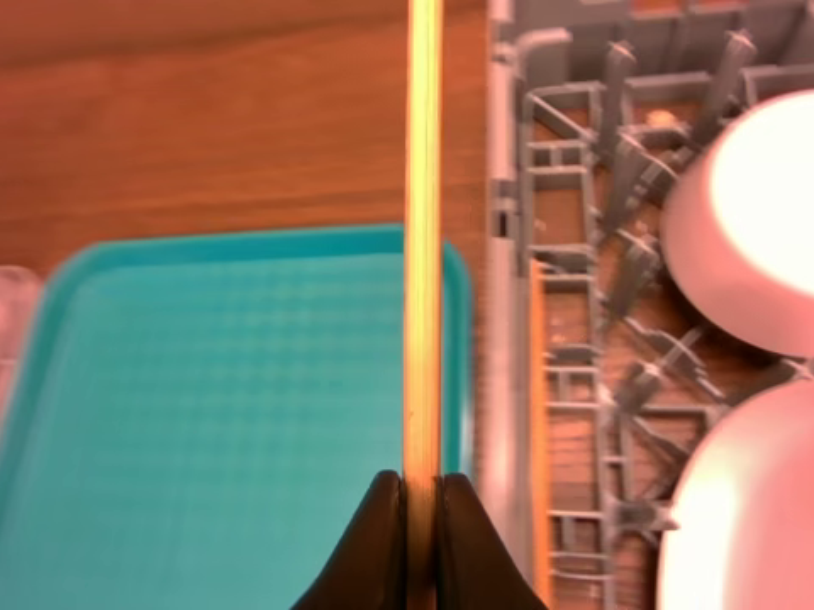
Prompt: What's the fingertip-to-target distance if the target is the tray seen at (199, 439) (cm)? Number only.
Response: 27.7

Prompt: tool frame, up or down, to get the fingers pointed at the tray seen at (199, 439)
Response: down

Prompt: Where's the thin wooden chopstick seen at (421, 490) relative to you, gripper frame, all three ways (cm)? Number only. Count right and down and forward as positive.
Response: (0.1, -0.8, -0.5)

